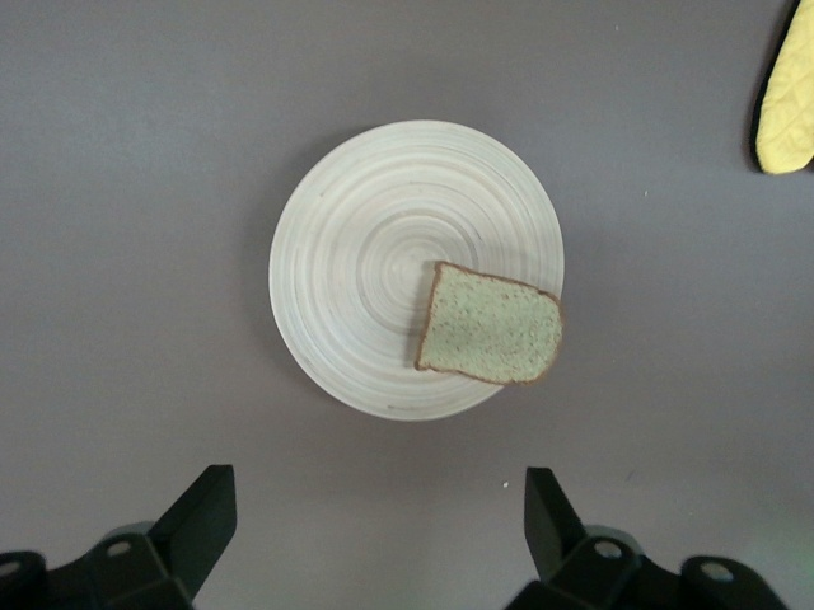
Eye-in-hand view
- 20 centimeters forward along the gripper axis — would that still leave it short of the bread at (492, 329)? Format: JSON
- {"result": true}
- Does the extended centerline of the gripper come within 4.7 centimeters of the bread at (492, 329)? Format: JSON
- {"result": false}
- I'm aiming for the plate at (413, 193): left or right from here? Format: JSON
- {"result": "right"}
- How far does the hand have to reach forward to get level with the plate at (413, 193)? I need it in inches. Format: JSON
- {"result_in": 13.6}
